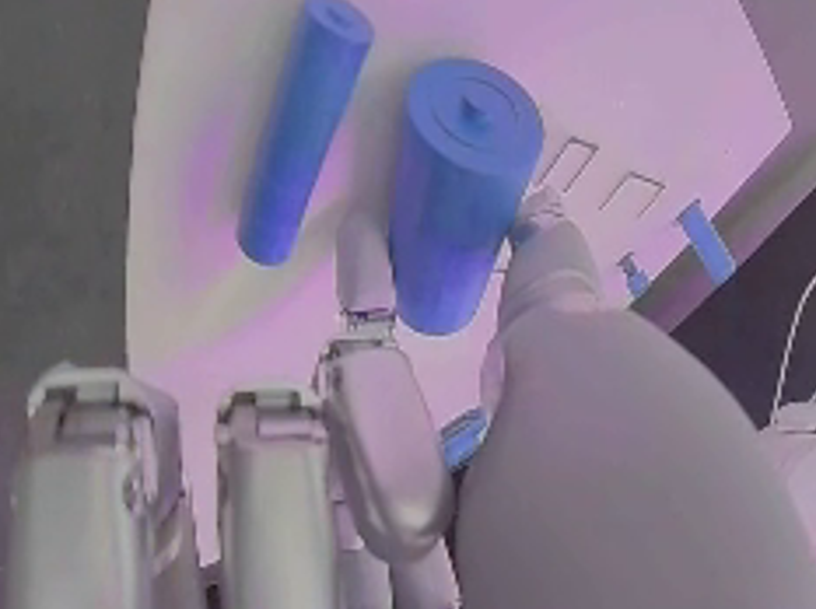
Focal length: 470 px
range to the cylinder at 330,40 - 0.07 meters
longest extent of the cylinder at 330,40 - 0.05 meters
